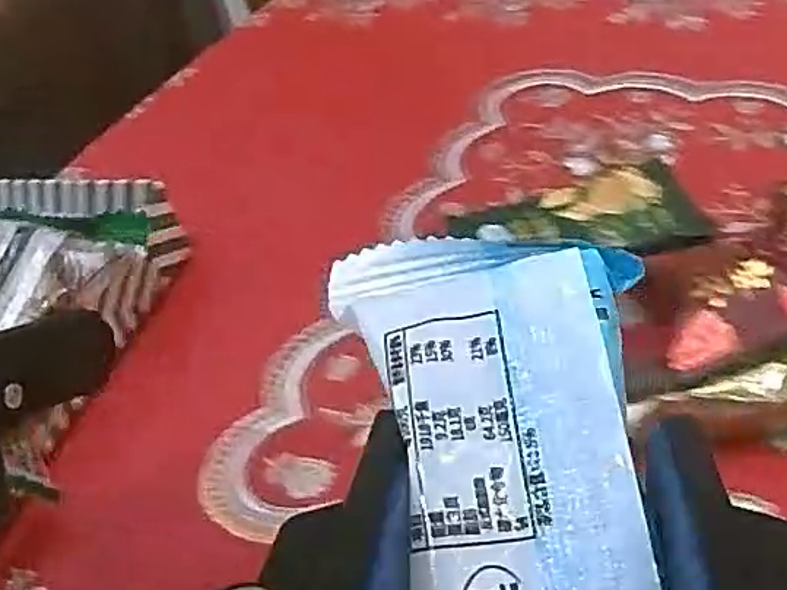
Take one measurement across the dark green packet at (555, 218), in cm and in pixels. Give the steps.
Actual span ≈ 9.4 cm
Edges: (449, 233), (691, 201)
Span in the image = sqrt((691 - 449)^2 + (233 - 201)^2) = 244 px
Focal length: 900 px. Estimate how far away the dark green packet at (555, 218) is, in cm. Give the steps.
Distance from the camera = focal length * actual span / span in the image = 900 * 9.4 / 244 = 34.7 cm
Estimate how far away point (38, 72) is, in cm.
66.7
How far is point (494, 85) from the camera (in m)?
0.457
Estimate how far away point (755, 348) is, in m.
0.251
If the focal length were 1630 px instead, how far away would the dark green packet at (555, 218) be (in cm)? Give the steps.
Distance from the camera = focal length * actual span / span in the image = 1630 * 9.4 / 244 = 62.8 cm
